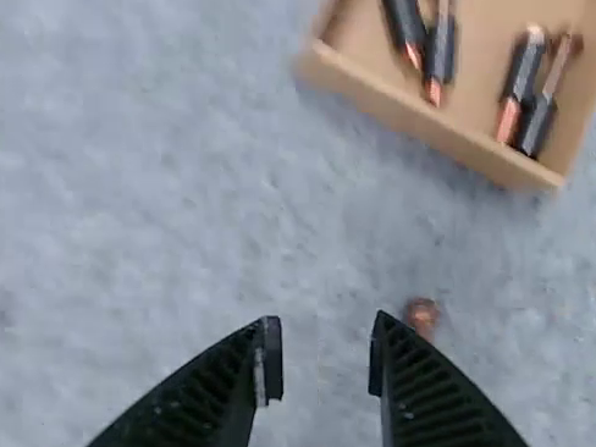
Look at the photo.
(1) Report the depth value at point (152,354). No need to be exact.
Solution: 0.26 meters
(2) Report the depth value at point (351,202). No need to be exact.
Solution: 0.30 meters
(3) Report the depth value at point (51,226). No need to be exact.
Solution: 0.26 meters
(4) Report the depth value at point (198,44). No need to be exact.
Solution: 0.28 meters
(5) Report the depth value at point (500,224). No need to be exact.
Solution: 0.31 meters
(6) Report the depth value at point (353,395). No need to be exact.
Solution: 0.29 meters
